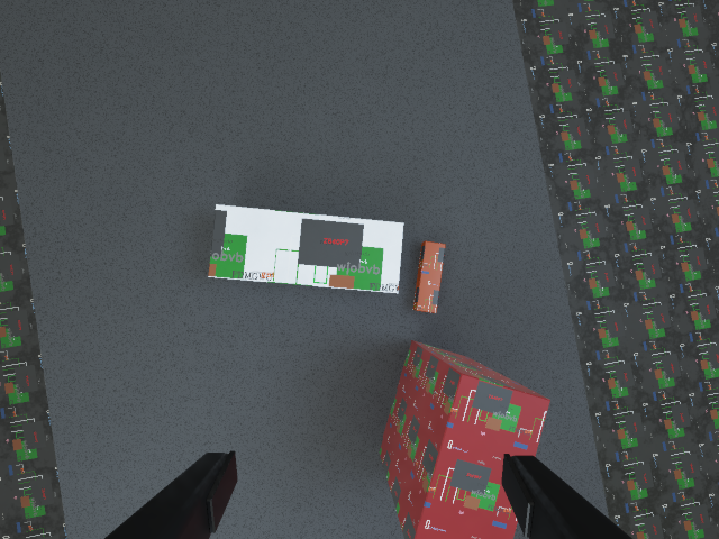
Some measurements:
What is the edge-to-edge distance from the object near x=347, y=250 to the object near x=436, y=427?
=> Approx. 2.5 inches
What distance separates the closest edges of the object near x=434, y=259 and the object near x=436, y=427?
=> Approx. 1.5 inches
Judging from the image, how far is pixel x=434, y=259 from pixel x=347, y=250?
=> Approx. 4.6 inches
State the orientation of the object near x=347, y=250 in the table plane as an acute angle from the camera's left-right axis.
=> Approx. 5 degrees
